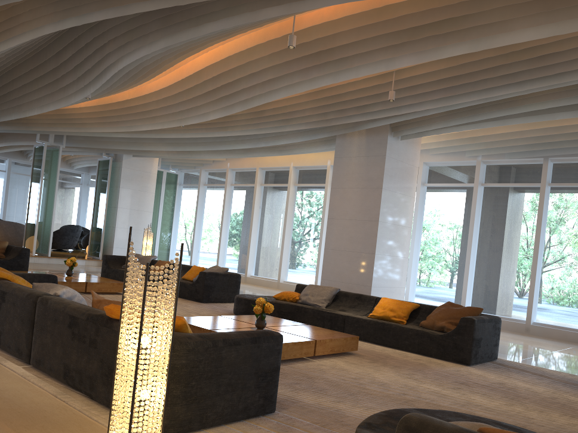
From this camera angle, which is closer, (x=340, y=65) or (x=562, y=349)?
(x=340, y=65)

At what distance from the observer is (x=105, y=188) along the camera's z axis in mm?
16740

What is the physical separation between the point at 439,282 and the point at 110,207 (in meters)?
10.4

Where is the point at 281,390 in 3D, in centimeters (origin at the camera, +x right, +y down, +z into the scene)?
(-6, 142, 423)

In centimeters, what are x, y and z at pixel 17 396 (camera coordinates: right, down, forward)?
(-181, 120, 351)

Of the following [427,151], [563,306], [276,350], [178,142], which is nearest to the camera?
[276,350]

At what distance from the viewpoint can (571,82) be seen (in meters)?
6.39

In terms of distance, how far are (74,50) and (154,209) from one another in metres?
9.95

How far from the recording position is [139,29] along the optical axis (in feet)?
23.0

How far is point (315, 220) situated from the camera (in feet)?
47.7

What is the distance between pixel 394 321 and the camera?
7204 millimetres

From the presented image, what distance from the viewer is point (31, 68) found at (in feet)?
32.6

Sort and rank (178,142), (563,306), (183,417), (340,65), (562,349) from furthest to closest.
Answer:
(178,142)
(563,306)
(562,349)
(340,65)
(183,417)

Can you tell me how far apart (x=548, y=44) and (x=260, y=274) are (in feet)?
35.9

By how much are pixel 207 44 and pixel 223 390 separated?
19.2ft

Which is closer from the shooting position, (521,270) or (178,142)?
(521,270)

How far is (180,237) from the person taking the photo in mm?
18693

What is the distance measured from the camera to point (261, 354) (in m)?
3.47

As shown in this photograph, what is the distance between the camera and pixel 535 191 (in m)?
10.7

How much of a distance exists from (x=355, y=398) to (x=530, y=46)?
4643 millimetres

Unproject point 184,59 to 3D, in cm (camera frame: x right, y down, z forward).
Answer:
(-171, -257, 894)

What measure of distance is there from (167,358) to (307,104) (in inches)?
310

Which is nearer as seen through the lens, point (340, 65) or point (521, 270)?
point (340, 65)
